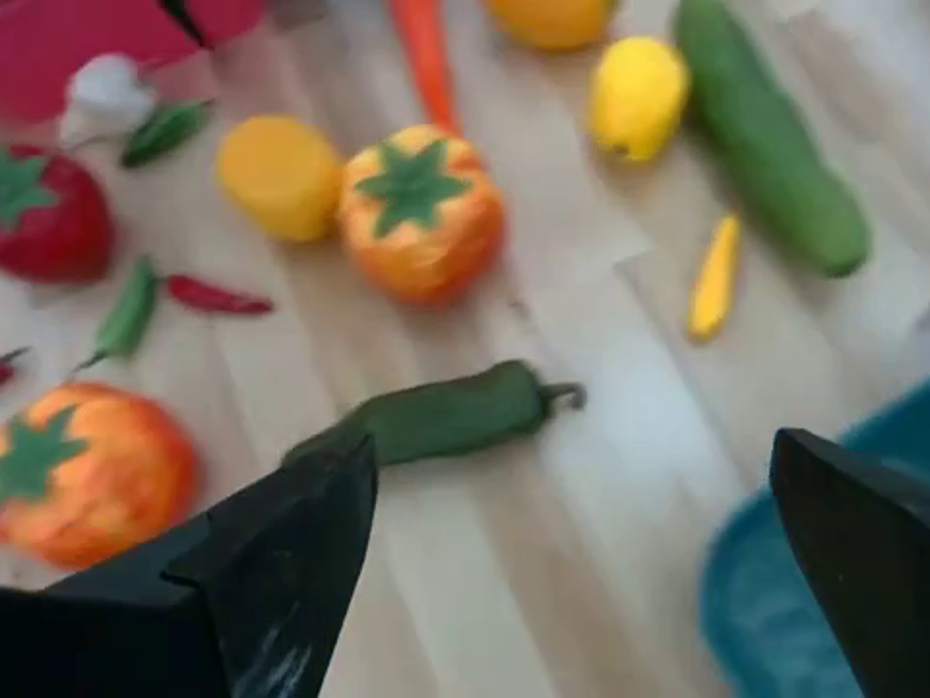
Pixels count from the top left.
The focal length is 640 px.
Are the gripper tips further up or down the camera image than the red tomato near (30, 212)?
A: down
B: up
A

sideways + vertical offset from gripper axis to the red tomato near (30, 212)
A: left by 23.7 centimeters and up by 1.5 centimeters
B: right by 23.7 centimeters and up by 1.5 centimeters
A

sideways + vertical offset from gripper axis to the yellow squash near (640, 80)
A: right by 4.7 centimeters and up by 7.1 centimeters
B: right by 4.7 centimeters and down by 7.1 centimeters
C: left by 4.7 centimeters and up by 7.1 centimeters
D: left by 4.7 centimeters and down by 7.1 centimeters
A

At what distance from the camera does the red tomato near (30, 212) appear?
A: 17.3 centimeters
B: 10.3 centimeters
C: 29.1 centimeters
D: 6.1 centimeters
C

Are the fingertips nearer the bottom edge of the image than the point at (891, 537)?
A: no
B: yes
A

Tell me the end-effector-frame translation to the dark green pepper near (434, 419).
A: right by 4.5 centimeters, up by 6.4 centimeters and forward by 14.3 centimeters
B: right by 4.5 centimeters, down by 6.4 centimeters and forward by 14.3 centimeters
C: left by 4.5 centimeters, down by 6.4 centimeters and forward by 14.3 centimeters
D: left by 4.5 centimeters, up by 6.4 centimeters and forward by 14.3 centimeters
C

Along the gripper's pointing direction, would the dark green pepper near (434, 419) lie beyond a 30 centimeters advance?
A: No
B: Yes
A

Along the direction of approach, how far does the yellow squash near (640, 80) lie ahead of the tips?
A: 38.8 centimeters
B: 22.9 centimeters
B

